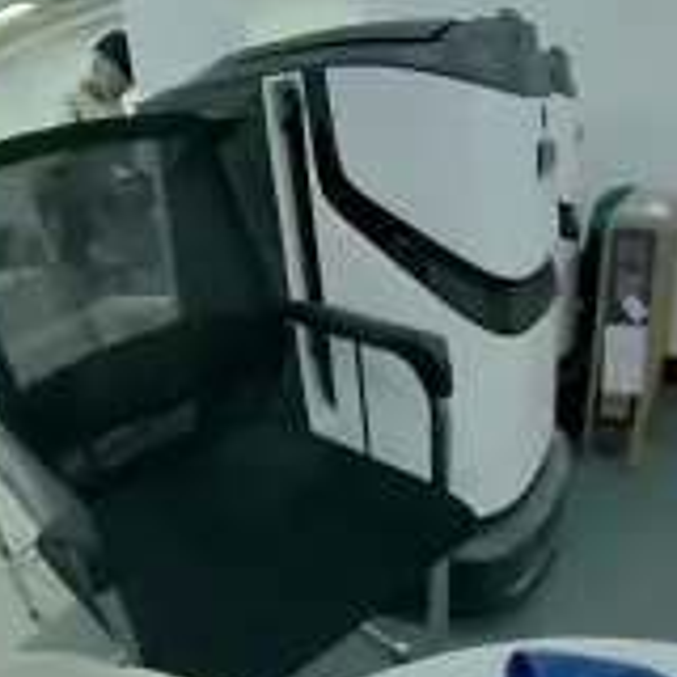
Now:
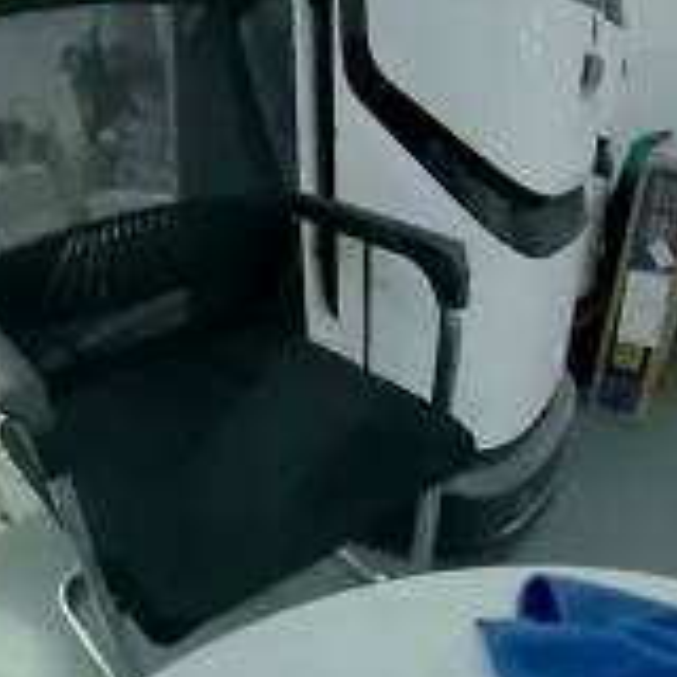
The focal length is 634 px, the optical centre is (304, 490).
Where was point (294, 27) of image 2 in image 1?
[270, 150]
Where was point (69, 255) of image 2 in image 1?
[88, 380]
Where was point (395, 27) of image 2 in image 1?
[362, 144]
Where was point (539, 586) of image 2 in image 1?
[520, 659]
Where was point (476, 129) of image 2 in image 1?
[445, 228]
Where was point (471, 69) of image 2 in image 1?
[434, 174]
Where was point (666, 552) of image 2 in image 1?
[671, 590]
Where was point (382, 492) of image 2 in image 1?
[395, 568]
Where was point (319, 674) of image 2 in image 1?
out of view
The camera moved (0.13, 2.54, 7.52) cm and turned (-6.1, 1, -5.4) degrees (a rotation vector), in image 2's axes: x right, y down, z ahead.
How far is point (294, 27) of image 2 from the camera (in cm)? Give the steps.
Same point in image 1: (270, 150)
Lens distortion: too large to triangulate
Depth by eye ≈ 79.0 cm
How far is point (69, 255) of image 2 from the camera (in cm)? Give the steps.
Same point in image 1: (88, 380)
Lens distortion: too large to triangulate
Depth by eye ≈ 76.1 cm
